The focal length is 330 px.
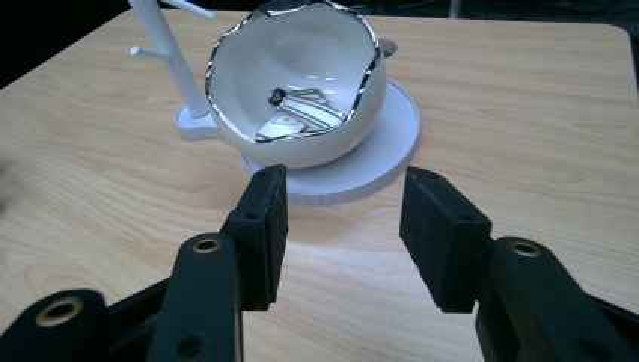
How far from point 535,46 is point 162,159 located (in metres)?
0.415

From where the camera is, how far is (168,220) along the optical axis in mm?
282

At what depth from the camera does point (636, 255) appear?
0.201m

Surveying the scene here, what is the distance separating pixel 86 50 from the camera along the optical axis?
558mm

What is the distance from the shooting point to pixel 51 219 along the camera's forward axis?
12.17 inches

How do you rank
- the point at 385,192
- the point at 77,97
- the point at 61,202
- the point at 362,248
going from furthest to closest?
the point at 77,97
the point at 61,202
the point at 385,192
the point at 362,248

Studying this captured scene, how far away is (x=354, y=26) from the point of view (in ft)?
0.806

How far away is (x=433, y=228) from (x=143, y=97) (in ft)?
1.457

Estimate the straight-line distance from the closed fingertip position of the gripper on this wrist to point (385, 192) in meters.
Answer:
0.156

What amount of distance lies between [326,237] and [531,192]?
0.508ft

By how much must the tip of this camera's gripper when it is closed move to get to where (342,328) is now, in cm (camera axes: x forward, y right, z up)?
(9.1, 0.6, -8.5)

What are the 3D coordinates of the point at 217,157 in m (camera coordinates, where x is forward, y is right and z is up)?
(0.324, -0.100, 0.023)

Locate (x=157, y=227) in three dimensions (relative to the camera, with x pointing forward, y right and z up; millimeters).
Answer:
(281, -139, -40)

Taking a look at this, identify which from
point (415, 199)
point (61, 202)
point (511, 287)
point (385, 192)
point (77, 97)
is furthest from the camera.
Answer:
point (77, 97)

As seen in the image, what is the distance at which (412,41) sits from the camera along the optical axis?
39.8 cm

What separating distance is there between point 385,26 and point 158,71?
320 millimetres

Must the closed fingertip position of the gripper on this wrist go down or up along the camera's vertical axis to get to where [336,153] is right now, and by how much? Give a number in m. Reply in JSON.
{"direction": "up", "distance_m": 0.026}

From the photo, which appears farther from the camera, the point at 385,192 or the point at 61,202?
the point at 61,202

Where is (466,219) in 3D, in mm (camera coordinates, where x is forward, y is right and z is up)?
(75, 34, -9)

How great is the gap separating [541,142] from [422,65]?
0.151 metres

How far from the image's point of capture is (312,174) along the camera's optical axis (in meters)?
0.269

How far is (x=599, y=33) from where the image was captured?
1.137 feet

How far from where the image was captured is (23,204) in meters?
0.331

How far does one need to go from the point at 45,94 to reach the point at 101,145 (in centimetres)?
20.9

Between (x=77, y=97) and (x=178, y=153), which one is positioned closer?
(x=178, y=153)

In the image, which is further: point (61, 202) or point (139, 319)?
point (61, 202)

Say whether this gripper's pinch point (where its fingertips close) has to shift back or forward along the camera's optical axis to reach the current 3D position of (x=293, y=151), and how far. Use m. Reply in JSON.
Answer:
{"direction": "forward", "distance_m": 0.110}
